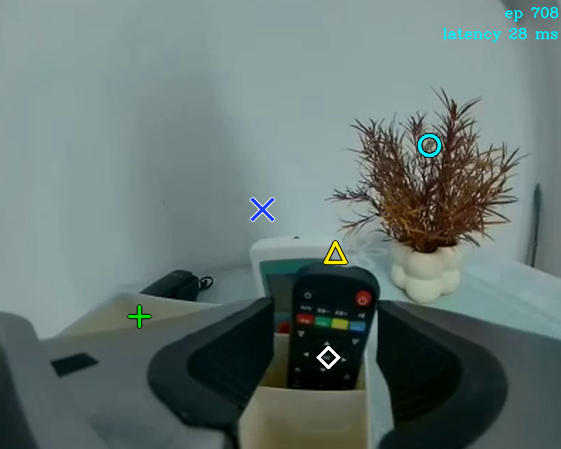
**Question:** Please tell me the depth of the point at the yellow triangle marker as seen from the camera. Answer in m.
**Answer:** around 0.124 m

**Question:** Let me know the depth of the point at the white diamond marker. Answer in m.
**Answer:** around 0.113 m

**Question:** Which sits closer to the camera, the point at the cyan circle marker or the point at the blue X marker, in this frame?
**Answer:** the point at the cyan circle marker

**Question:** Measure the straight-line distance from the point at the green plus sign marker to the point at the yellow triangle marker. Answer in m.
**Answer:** around 0.220 m

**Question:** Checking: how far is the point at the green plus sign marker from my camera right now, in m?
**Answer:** around 0.213 m

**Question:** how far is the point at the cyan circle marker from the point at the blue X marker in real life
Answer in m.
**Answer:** around 0.353 m

